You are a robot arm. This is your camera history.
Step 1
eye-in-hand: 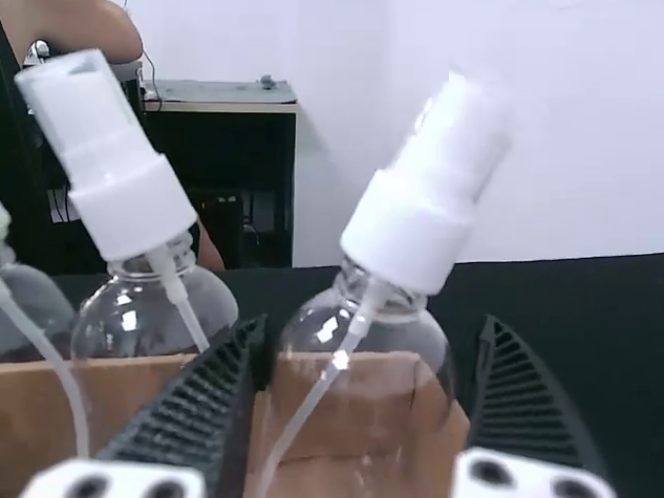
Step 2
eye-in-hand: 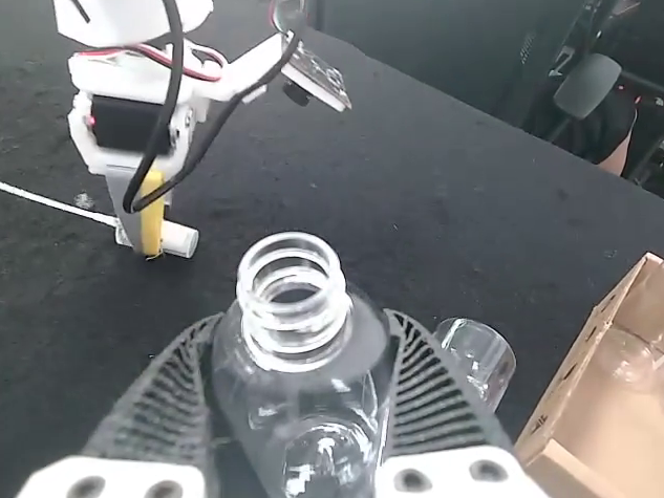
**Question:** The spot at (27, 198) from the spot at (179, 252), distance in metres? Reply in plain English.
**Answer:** About 0.10 m apart.

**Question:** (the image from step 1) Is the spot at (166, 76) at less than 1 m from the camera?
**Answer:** No.

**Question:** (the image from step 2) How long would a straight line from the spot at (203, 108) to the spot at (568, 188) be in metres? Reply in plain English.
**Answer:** Around 0.27 m.

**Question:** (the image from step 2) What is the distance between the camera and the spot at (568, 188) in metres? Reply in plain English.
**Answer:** Maybe 0.35 m.

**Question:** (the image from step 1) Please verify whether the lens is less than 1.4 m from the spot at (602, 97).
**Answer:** Yes.

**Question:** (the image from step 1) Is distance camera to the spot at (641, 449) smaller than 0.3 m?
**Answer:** Yes.

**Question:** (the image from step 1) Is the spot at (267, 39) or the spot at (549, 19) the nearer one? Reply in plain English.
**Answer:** The spot at (549, 19), I think.

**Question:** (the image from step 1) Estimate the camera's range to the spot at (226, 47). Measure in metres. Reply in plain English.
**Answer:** Depth: 1.42 m.

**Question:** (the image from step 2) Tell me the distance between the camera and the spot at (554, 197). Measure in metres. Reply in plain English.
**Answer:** 0.34 m.

